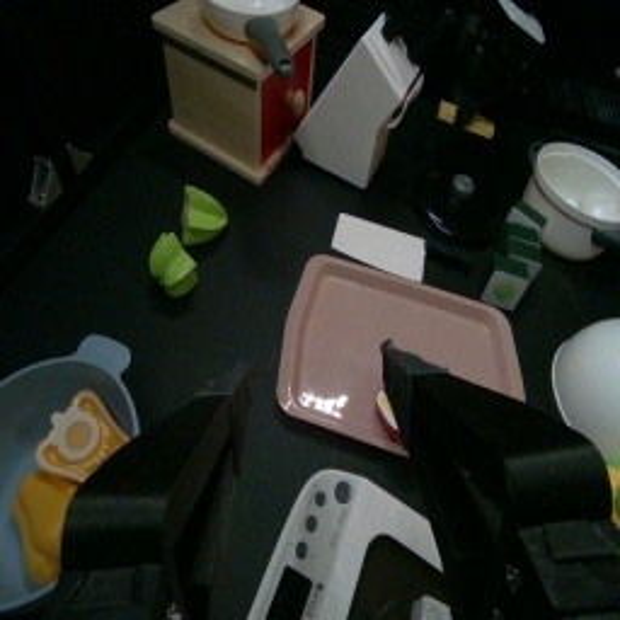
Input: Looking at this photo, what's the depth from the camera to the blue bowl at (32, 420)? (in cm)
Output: 28.9
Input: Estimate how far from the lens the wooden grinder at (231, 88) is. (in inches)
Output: 16.8
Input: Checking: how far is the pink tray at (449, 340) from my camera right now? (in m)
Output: 0.390
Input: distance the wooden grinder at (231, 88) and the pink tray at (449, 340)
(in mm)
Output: 316
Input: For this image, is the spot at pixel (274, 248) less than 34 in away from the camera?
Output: yep
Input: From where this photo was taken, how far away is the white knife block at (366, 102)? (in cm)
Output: 42.5
